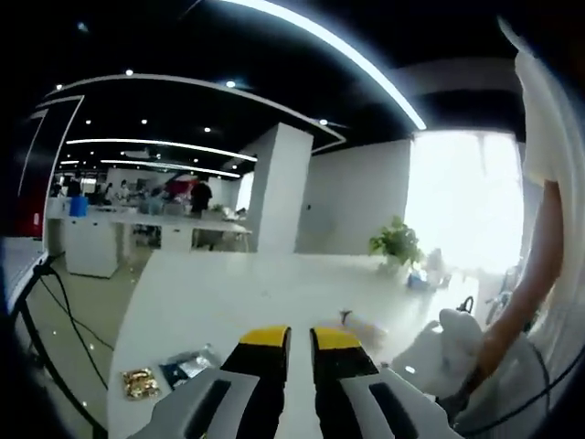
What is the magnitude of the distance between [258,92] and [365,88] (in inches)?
56.85

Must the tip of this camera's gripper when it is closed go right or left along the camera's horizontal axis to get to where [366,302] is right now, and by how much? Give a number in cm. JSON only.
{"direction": "right", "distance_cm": 23.9}

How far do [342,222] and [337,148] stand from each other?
1.435 metres

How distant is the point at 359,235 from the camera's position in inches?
114.06

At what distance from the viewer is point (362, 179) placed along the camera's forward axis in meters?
2.910

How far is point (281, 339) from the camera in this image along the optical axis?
10.0 centimetres

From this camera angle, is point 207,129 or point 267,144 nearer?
point 267,144

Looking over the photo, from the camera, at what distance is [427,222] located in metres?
2.144

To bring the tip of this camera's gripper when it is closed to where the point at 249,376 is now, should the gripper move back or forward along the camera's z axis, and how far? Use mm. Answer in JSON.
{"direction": "back", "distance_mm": 59}

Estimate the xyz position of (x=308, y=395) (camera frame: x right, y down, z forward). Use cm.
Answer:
(1.0, 24.5, 23.0)

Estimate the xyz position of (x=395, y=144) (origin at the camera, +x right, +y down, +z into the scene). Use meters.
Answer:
(1.433, -1.434, 2.474)

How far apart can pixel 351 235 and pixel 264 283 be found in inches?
97.77

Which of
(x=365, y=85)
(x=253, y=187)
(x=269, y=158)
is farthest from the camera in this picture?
(x=253, y=187)

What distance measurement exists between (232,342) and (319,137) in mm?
3501

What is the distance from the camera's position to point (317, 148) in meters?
3.541

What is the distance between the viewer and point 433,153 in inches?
80.45

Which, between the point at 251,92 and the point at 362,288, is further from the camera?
the point at 251,92

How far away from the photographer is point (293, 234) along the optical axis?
3.068 m

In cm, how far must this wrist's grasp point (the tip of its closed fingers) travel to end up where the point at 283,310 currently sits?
43.2

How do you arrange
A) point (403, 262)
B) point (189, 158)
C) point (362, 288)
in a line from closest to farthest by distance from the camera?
1. point (362, 288)
2. point (403, 262)
3. point (189, 158)

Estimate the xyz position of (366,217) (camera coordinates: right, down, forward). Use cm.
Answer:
(98.8, -32.2, 281.9)

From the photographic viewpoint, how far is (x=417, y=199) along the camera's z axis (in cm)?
225.9

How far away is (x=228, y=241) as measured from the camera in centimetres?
308.4

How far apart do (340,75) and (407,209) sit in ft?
6.533

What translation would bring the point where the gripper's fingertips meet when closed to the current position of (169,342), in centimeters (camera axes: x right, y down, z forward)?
(-25.3, 15.1, 14.5)

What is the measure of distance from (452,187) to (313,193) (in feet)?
8.253

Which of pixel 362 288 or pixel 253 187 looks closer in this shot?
pixel 362 288
